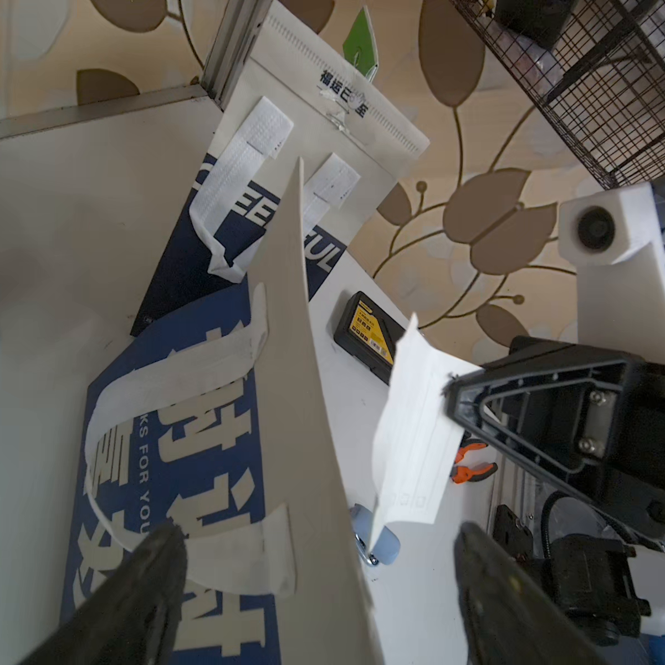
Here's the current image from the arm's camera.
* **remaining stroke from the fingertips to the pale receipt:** 7.5 cm
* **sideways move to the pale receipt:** 4.7 cm to the right
